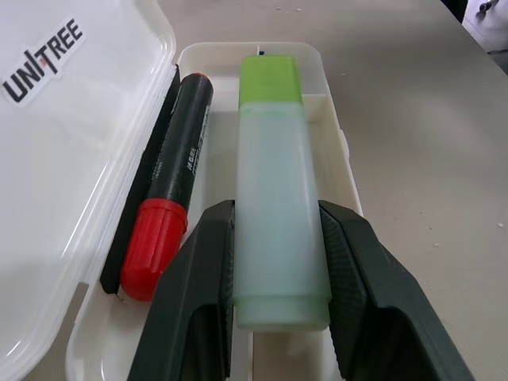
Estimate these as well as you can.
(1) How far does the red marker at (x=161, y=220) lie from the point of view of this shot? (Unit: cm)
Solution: 11.2
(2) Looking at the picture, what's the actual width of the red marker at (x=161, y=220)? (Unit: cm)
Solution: 1.6
